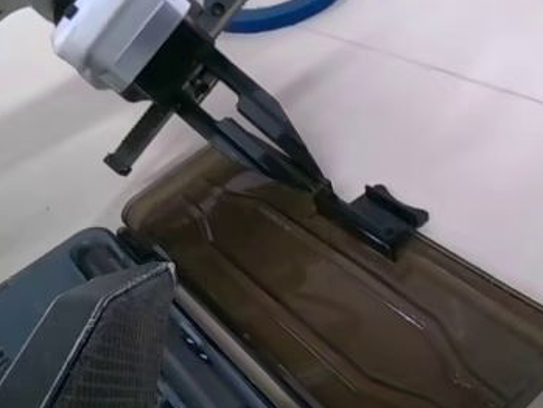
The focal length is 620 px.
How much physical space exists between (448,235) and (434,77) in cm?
12.5

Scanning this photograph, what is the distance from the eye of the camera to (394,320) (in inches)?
8.67

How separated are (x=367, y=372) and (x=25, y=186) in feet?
0.861

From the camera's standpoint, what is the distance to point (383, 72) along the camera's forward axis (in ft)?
1.180

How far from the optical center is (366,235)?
254 millimetres

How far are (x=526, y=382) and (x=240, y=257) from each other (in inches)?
5.04

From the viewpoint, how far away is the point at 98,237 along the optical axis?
0.304 m

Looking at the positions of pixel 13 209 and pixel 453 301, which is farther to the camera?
pixel 13 209

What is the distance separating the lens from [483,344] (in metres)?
0.202

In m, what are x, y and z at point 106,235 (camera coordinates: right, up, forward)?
(-0.081, -0.016, 0.305)

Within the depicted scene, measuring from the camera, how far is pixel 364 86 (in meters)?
0.353

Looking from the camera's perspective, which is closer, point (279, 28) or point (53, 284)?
point (53, 284)

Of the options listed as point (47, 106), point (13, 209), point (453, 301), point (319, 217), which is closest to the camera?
point (453, 301)

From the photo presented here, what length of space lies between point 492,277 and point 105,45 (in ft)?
0.569

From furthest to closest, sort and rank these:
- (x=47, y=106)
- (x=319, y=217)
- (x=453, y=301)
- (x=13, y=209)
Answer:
(x=47, y=106)
(x=13, y=209)
(x=319, y=217)
(x=453, y=301)

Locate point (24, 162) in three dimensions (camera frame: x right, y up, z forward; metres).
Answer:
(-0.159, 0.026, 0.405)

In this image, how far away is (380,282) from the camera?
236 mm

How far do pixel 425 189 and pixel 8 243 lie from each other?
0.741ft

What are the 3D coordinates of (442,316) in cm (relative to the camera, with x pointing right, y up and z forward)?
(6.2, -4.1, 21.5)

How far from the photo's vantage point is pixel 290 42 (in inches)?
16.68

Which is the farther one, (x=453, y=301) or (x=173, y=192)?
(x=173, y=192)

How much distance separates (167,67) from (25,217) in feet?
0.467

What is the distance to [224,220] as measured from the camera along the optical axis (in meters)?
0.290
